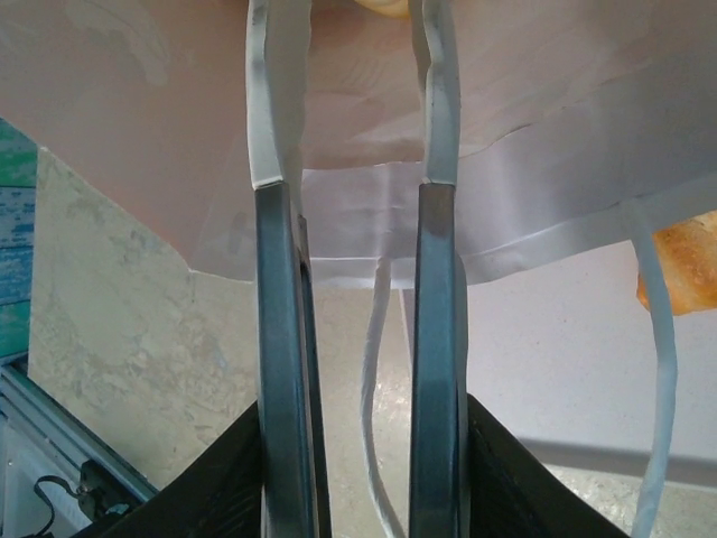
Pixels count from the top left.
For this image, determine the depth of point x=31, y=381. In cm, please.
58.8 centimetres
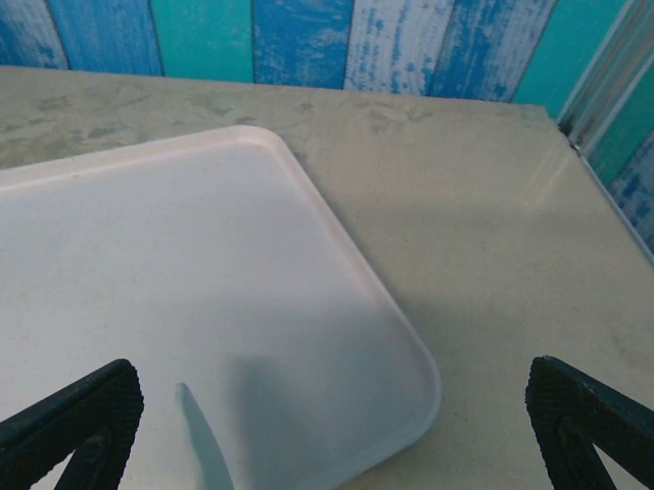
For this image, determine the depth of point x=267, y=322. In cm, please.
23.1 centimetres
